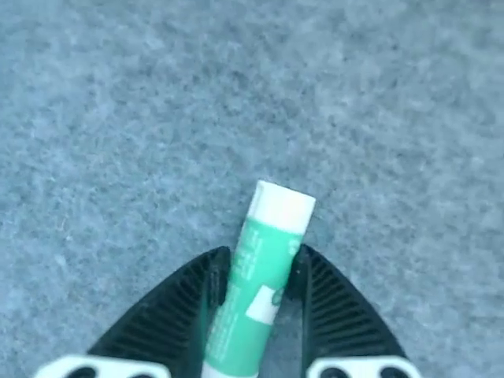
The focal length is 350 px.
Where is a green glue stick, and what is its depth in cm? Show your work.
Location: (272, 228)
Opposite edges: (229, 277), (282, 295)
Size in the image = √((282 - 229)² + (295 - 277)²) = 56 px
Real size ≈ 1.8 cm
Depth = focal length × real size / size in the image = 350 × 1.8 / 56 = 11.2 cm
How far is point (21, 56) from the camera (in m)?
0.144
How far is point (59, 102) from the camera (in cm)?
14.1
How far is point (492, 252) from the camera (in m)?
0.112
